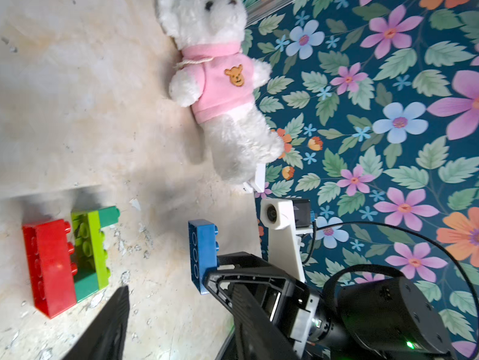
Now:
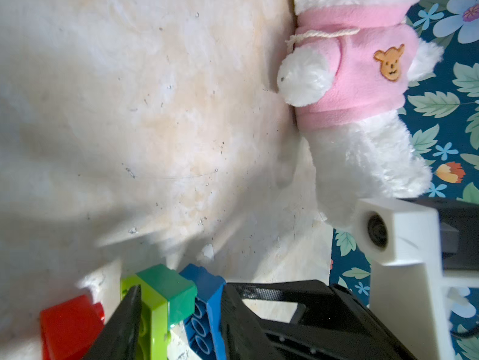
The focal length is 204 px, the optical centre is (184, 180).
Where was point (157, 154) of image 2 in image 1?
[85, 139]
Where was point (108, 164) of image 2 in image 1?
[54, 144]
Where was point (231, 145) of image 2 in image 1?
[141, 134]
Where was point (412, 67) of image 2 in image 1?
[256, 77]
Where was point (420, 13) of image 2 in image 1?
[276, 41]
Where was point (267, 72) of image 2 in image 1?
[163, 87]
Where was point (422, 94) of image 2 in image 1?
[289, 94]
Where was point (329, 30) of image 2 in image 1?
[196, 58]
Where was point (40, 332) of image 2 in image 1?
[24, 237]
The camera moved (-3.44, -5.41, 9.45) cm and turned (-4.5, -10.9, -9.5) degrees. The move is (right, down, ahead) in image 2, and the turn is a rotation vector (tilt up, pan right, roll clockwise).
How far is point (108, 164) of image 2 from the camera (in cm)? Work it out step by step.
Same point in image 1: (54, 144)
Lens distortion: small
Without the rotation = (54, 144) rotated by (4.5, 10.9, 9.5) degrees = (109, 115)
Shift in y = 115 - 164 = -49 px
Pixels from centre = 115 - 180 = -65 px
Depth = (focal length * move down - pixels from centre * move ahead) / shift = (204 * (-5.41) - (-65) * 9.45) / (-49) = (-1103.64 - (-614.25)) / (-49) = -489.39 / (-49) = 10.0 cm
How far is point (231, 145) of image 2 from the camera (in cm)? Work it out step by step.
Same point in image 1: (141, 134)
Lens distortion: small
Without the rotation = (141, 134) rotated by (4.5, 10.9, 9.5) degrees = (189, 115)
Shift in x = 189 - 231 = -42 px
Pixels from centre = 189 - 184 = 5 px
Depth = (focal length * move right - pixels from centre * move ahead) / shift = (204 * (-3.44) - 5 * 9.45) / (-42) = (-701.76 - 47.25) / (-42) = -749.01 / (-42) = 17.8 cm
